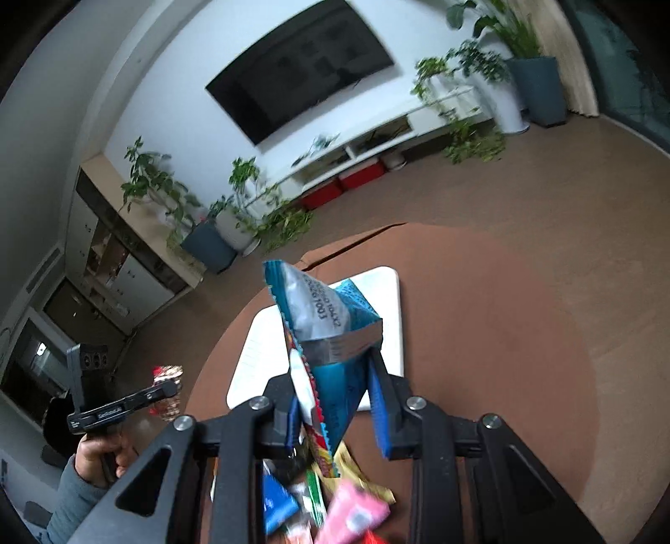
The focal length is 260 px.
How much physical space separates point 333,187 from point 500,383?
206.1cm

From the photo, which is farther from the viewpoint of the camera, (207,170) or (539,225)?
(207,170)

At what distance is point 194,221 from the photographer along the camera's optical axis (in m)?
2.38

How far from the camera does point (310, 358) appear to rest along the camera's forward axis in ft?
0.27

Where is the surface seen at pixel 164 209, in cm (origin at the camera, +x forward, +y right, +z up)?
(228.5, -191.4, 91.0)

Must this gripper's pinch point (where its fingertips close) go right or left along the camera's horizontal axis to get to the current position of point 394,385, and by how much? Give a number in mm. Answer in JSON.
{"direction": "right", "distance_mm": 20}

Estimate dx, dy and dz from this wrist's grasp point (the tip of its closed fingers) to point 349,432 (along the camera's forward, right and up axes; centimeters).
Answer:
(11.0, 1.3, -11.2)

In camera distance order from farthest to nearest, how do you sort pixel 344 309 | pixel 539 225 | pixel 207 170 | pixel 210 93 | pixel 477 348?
pixel 207 170 → pixel 210 93 → pixel 539 225 → pixel 477 348 → pixel 344 309

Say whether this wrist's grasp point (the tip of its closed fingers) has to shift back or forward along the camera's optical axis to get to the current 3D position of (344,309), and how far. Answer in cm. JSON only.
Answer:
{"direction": "back", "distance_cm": 3.5}

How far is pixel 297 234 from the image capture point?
2.04 metres

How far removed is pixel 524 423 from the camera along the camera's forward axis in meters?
0.15

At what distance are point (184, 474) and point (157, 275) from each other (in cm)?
376.5

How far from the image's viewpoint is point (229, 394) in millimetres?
353

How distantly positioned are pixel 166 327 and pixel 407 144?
3.40m

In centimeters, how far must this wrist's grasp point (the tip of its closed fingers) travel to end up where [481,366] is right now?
16.1

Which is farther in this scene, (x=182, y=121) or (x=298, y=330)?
(x=182, y=121)

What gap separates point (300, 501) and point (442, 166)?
180.8 centimetres

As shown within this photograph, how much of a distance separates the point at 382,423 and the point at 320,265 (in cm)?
44.5

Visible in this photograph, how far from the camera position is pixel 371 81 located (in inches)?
56.81

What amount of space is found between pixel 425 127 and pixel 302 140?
1018mm

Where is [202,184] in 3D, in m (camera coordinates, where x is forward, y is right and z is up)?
(2.181, -1.352, 1.071)

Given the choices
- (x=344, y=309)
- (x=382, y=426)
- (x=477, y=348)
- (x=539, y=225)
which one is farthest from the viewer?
(x=539, y=225)

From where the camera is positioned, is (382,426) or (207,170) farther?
(207,170)

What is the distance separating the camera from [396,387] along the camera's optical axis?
0.280 feet

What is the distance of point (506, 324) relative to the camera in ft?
0.71

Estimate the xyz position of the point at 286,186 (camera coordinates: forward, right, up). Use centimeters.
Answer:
(195.6, -41.0, 86.0)

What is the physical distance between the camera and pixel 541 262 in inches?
27.55
